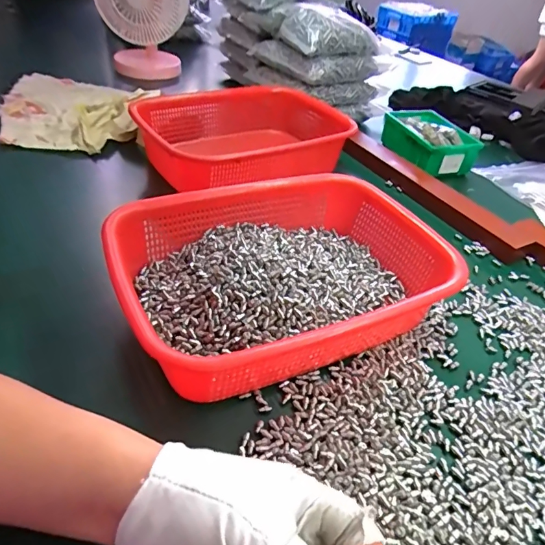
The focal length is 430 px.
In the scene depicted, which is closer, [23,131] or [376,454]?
[376,454]

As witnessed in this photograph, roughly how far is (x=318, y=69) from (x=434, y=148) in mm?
229

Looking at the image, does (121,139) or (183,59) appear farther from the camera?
(183,59)

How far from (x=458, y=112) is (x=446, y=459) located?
0.741m

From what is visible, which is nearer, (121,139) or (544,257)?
(544,257)

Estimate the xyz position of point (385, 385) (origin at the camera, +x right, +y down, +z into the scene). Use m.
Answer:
(0.090, 0.090, 0.343)

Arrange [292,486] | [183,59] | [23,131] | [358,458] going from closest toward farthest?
1. [292,486]
2. [358,458]
3. [23,131]
4. [183,59]

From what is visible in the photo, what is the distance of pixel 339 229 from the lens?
0.504 meters

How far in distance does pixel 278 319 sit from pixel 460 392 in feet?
0.536

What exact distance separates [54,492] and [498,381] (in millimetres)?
339

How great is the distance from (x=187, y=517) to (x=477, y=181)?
2.176 feet

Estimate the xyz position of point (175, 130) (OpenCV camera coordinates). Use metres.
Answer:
(-0.147, -0.217, 0.650)

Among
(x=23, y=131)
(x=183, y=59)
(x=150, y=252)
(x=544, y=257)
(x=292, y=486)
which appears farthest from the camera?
(x=183, y=59)

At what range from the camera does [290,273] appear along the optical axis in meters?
0.382

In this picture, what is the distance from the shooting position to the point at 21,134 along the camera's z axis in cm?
61.4

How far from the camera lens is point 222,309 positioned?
1.163 feet

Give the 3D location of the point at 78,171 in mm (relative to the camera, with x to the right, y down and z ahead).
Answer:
(-286, -148, 628)

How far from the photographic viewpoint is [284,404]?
1.081 ft

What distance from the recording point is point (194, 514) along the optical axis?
0.596 ft

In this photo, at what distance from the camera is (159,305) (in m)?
0.376

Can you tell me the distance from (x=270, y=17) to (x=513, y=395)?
0.697m

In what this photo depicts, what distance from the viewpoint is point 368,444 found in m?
0.301

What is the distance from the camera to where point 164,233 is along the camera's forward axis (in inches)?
16.35
